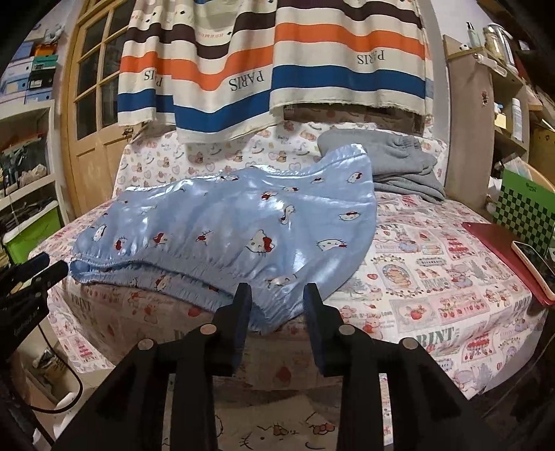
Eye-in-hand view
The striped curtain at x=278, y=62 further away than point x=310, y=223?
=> yep
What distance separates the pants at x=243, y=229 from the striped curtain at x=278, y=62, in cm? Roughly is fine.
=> approximately 45 cm
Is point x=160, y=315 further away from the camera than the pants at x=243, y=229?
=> nope
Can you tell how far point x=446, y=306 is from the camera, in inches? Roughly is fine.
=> approximately 5 in
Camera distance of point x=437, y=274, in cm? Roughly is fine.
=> approximately 17 cm
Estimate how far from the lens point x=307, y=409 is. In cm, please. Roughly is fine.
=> approximately 13 cm
